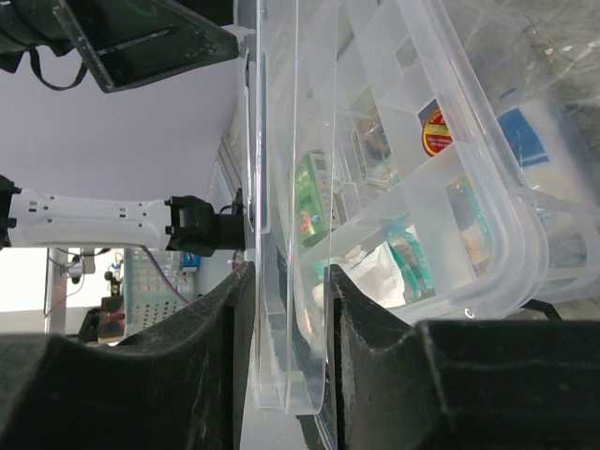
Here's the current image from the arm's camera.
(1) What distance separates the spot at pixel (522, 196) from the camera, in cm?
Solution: 13 centimetres or so.
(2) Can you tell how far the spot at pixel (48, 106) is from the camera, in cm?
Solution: The camera is 67 centimetres from the spot at pixel (48, 106).
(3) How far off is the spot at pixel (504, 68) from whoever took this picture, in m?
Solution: Depth: 0.26 metres.
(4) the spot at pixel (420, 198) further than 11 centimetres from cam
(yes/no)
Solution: yes
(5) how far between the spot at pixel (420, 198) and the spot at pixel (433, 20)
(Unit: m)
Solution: Close to 0.07 metres.
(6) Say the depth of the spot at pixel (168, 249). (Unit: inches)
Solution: That's 22 inches.
